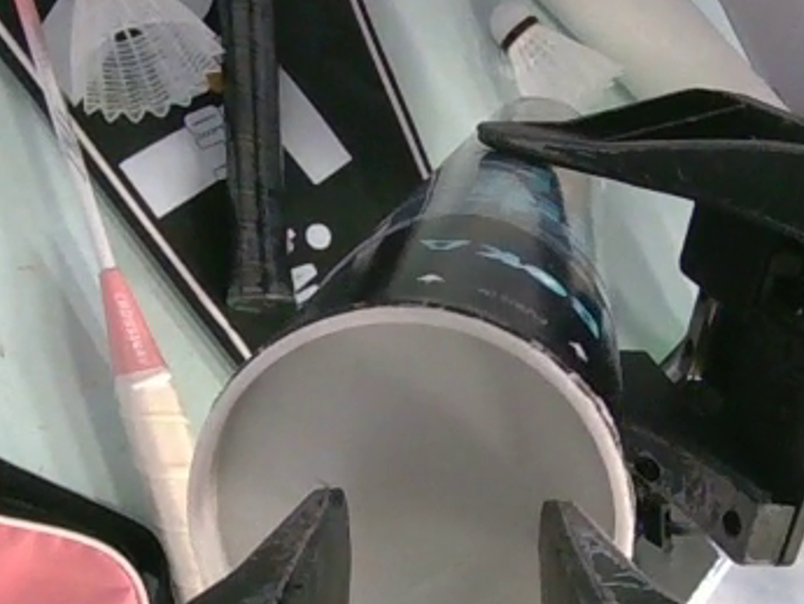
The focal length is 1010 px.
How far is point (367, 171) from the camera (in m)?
0.50
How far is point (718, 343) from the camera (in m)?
0.33
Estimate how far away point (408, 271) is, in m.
0.16
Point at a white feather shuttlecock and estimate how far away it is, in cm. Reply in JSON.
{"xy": [131, 31], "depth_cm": 44.4}
